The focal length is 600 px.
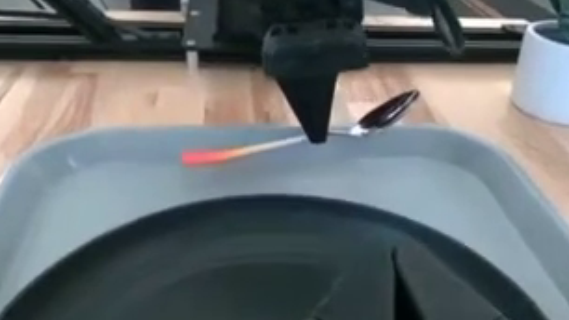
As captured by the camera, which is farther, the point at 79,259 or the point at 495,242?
the point at 495,242

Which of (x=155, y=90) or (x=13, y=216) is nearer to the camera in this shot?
(x=13, y=216)

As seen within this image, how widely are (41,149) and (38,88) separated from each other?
0.176 meters

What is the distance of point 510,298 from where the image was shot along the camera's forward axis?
0.289m

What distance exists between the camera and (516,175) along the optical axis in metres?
0.418

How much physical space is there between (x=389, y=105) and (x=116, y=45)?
0.308 m

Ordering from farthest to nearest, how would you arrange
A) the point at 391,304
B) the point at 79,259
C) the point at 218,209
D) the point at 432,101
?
1. the point at 432,101
2. the point at 218,209
3. the point at 79,259
4. the point at 391,304

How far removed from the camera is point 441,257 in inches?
12.71

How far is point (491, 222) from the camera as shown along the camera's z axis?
40.2cm

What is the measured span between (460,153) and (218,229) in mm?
226

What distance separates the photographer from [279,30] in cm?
33.6

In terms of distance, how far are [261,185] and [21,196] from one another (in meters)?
0.155

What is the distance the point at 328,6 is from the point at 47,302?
0.220 m

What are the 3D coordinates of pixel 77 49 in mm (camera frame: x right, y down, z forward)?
(-212, -114, 641)

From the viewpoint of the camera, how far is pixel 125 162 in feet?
1.497

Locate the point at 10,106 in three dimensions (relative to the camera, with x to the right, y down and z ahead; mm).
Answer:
(-237, -46, 541)

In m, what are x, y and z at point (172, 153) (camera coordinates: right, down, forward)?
(-0.083, -0.005, 0.461)

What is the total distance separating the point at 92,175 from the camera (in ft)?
1.445

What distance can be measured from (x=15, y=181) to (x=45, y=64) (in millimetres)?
278

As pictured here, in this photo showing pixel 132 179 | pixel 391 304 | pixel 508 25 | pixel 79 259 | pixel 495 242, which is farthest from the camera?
pixel 508 25

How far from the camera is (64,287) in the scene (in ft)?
0.936

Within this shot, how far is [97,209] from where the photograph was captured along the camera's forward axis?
0.404 metres

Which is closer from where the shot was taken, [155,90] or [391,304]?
[391,304]
